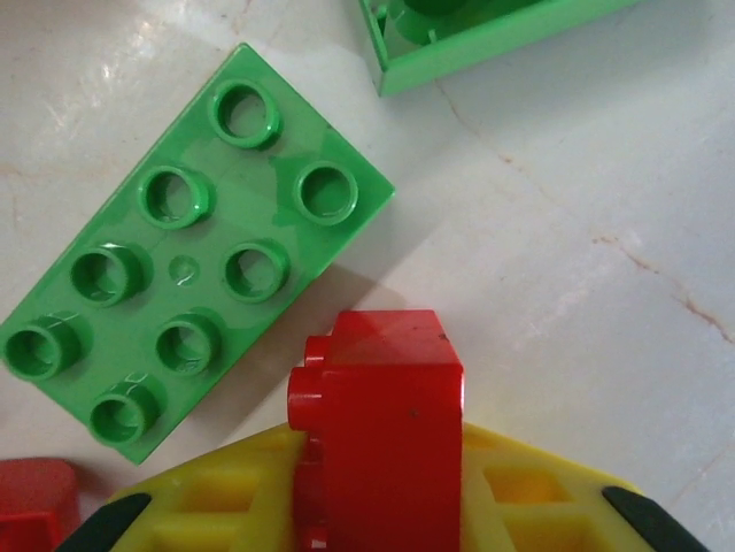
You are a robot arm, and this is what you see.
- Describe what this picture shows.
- A gripper with yellow fingers holds a red toy brick above a pale, marbled surface where green bricks and another red piece lie.
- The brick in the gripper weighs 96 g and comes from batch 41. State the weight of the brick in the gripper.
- The brick in the gripper weighs 96 g.
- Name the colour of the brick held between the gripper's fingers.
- The brick held between the gripper's fingers is red.
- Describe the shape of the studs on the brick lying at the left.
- Short, hollow cylinders
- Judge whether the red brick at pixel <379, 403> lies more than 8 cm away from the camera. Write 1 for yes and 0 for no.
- 0
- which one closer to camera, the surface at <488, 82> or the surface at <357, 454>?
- the surface at <357, 454>
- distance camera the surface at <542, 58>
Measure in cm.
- roughly 8.3 cm
